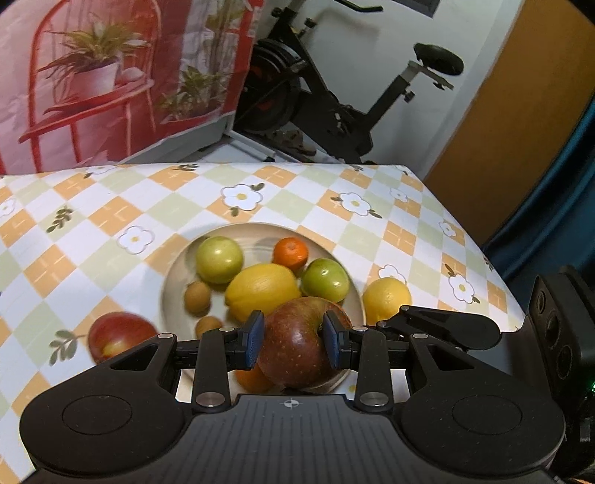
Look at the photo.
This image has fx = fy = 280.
From where the picture was taken, the lemon at (262, 290) is about 228 millimeters away.
In this image, the depth of the orange at (253, 379) is roughly 193 millimeters.
Of the exercise bike at (321, 110) and the beige plate at (169, 282), the lower depth value goes to the beige plate.
The distance of the dark red apple at (297, 342) from the mandarin at (291, 254) is about 151 millimeters.
